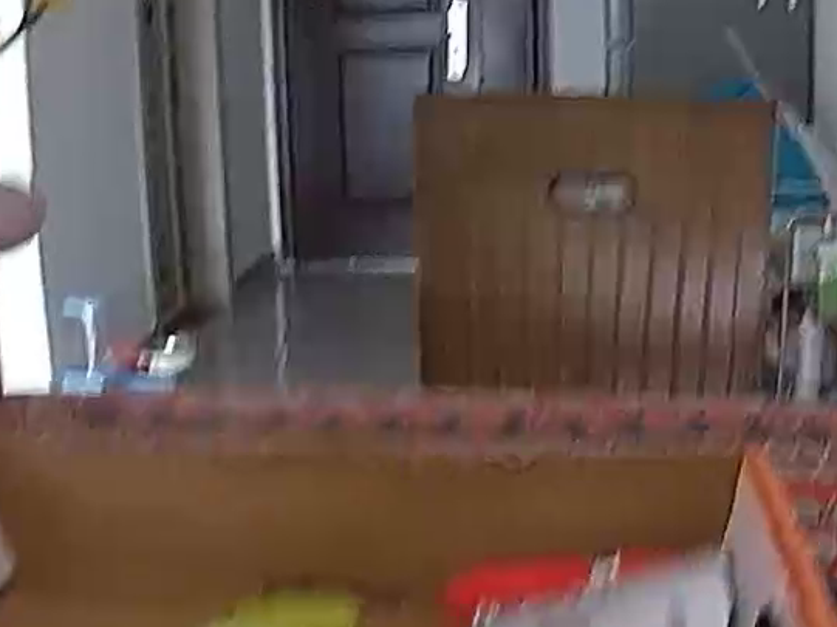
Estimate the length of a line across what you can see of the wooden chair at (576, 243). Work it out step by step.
True span ≈ 39.1 cm
Edge pixels: (414, 240), (773, 247)
Span in the image = sqrt((773 - 414)^2 + (247 - 240)^2) = 359 px
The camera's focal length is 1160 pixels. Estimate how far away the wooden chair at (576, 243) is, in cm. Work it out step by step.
Distance = focal length * true span / span in the image = 1160 * 39.1 / 359 = 126.3 cm
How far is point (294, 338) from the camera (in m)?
3.87
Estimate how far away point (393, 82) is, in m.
4.77
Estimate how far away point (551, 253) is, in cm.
123.8
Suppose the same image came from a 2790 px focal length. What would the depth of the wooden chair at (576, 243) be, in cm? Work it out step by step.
Distance = focal length * true span / span in the image = 2790 * 39.1 / 359 = 303.9 cm
